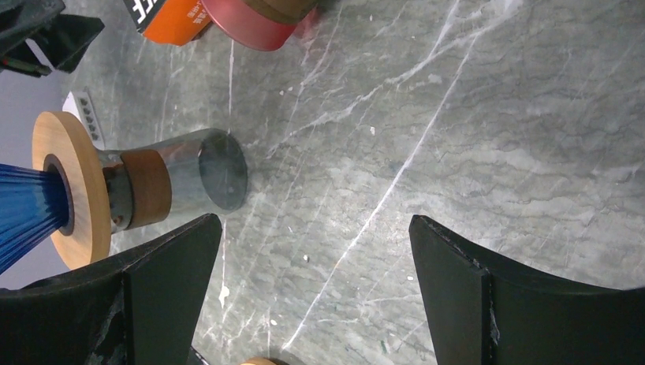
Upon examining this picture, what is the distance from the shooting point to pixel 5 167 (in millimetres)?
228

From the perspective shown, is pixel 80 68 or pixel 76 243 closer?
pixel 76 243

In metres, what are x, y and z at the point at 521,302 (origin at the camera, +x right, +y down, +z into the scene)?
(0.038, 0.023, 0.064)

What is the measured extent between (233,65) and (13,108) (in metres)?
0.547

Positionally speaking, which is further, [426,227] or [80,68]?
[80,68]

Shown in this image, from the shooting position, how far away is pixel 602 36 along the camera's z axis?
157mm

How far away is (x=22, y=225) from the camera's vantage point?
0.740 feet

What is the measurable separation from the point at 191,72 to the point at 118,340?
340 millimetres

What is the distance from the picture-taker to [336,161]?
267 mm

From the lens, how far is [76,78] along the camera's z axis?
0.576m

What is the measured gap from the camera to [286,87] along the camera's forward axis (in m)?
0.286

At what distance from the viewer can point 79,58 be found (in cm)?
39.5

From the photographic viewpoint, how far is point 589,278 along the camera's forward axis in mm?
176

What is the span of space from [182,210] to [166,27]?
16.8 centimetres

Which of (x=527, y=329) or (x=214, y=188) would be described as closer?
(x=527, y=329)

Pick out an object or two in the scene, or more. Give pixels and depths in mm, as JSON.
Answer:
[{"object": "dripper", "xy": [73, 188], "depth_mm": 228}]

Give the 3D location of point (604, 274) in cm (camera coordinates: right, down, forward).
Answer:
(14.5, 4.7, 17.2)

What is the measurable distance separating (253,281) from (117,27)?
385 mm
